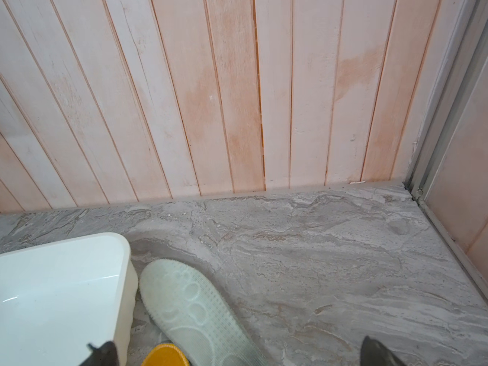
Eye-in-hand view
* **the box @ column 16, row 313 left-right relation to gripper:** left
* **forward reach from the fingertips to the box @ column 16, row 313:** 18.6 cm
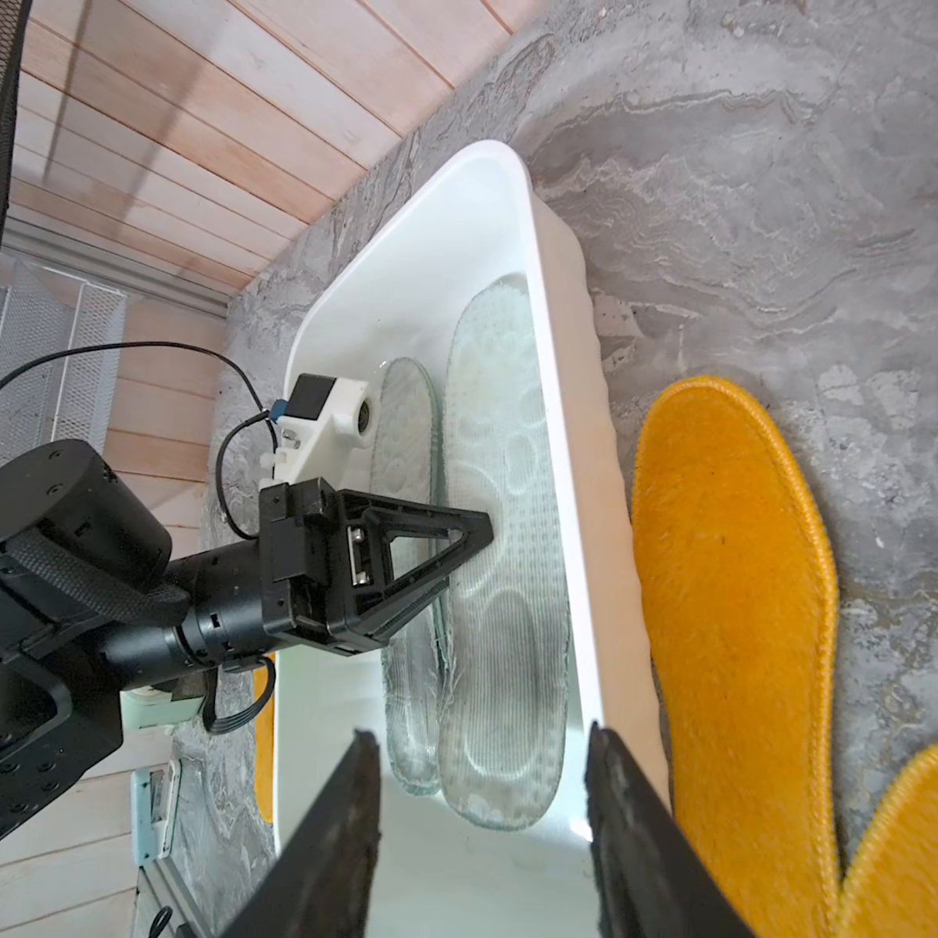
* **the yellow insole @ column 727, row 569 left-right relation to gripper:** right
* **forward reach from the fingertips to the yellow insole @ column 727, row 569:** 10.6 cm
